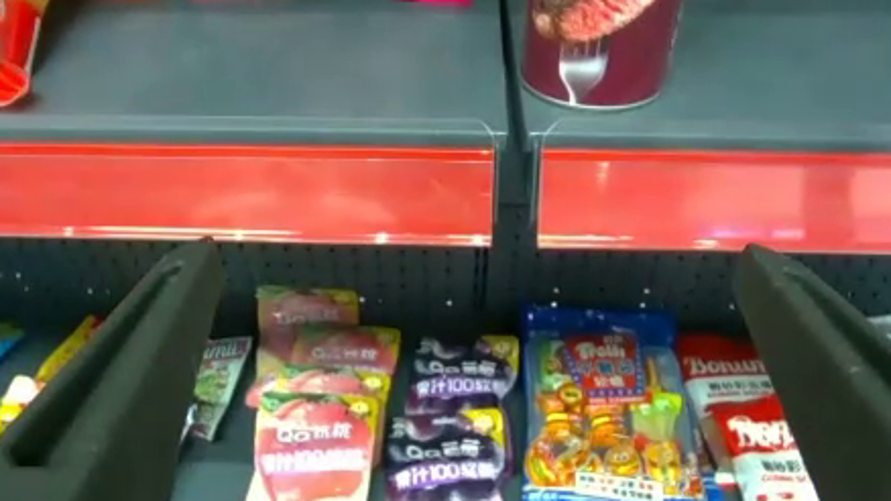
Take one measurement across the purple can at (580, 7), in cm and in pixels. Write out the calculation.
Physical size ≈ 6.1 cm
Endpoints: (527, 4), (679, 14)
Size in the image = sqrt((679 - 527)^2 + (14 - 4)^2) = 152 px
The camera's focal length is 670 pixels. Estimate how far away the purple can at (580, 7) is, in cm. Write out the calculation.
Distance = focal length * physical size / size in the image = 670 * 6.1 / 152 = 26.9 cm
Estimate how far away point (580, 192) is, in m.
0.27
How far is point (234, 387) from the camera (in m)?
0.69
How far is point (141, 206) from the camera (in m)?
0.28
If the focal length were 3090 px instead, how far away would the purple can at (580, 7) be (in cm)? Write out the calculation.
Distance = focal length * physical size / size in the image = 3090 * 6.1 / 152 = 124.0 cm
